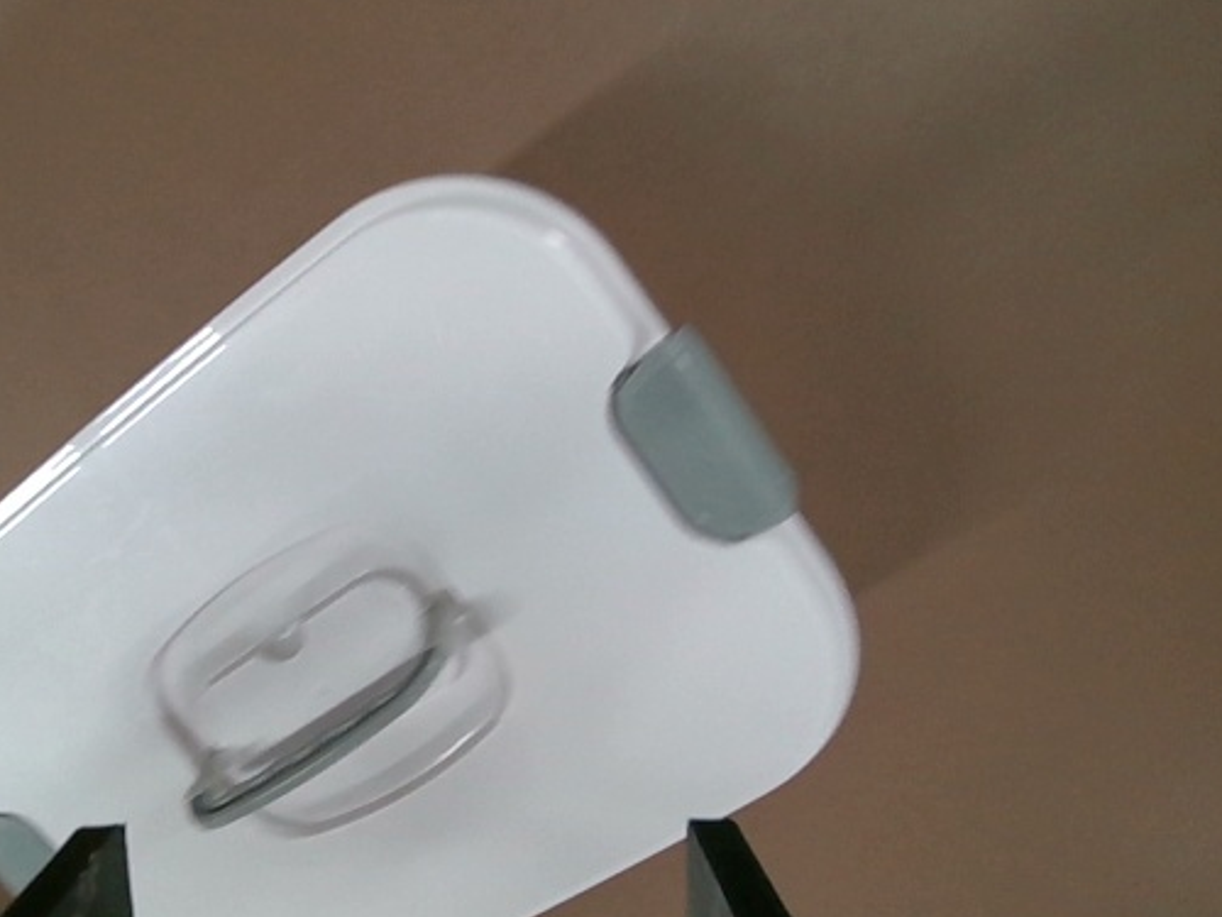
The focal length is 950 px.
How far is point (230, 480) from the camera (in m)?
0.31
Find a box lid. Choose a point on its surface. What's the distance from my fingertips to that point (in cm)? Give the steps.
Where the fingertips would meet: at (410, 840), depth ≈ 16.4 cm
Box lid: at (370, 468), depth ≈ 30.4 cm
Ahead = object depth - fingertip depth = 30.4 - 16.4 = 14.0 cm
Right of the fingertips ≈ -2.2 cm
Down from the fingertips ≈ -6.8 cm
Total distance = sqrt(ahead^2 + right^2 + down^2) = sqrt(14.0^2 + (-2.2)^2 + (-6.8)^2) = 15.7 cm
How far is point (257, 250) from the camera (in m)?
0.44
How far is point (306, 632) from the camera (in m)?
0.33
